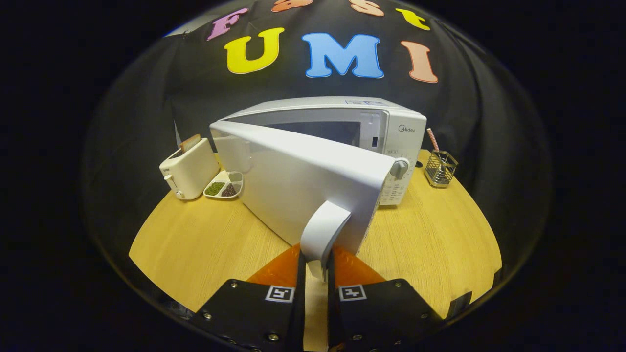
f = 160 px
Q1. Of the spot at [264, 245] and the spot at [316, 234], which has the smaller depth?
1. the spot at [264, 245] 2. the spot at [316, 234]
A1. 2

Q2. What is the direct line distance between the spot at [325, 287] and the spot at [316, 234]?
1. 49.8 centimeters 2. 19.1 centimeters 3. 30.9 centimeters 4. 11.9 centimeters
A2. 2

Q3. The spot at [405, 255] is how far from the camera?
1. 24.5 centimeters 2. 41.0 centimeters
A3. 1

Q4. Find which of the spot at [325, 287] and the spot at [399, 81] lies farther from the camera.
1. the spot at [325, 287] 2. the spot at [399, 81]
A4. 2

